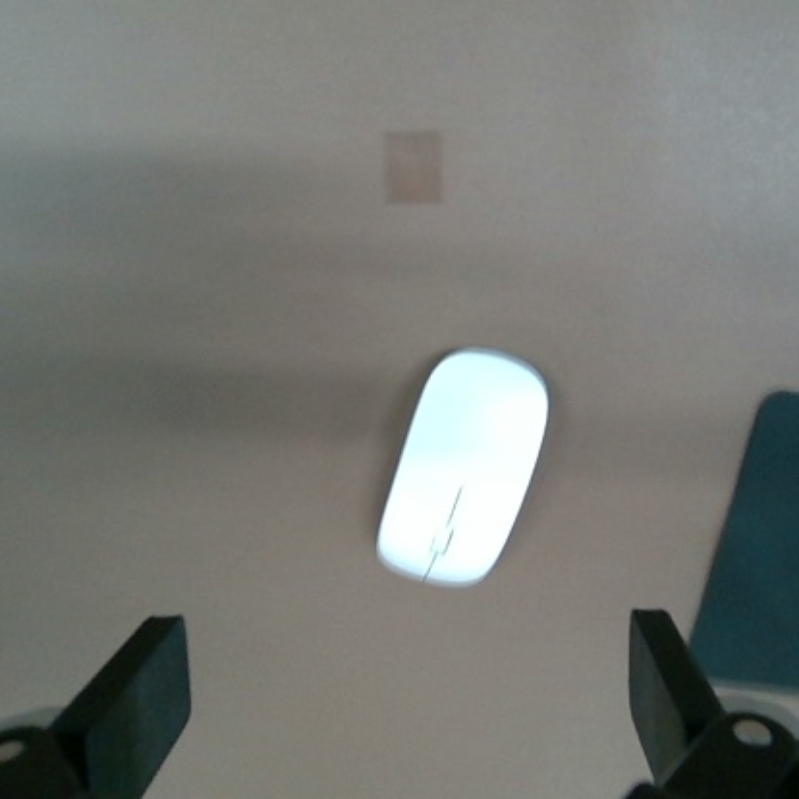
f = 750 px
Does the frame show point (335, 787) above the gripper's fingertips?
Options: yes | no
no
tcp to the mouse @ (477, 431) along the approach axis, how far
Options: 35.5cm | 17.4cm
17.4cm
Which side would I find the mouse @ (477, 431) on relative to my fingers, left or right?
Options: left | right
right
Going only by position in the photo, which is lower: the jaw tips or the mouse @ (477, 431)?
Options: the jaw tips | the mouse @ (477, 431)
the jaw tips
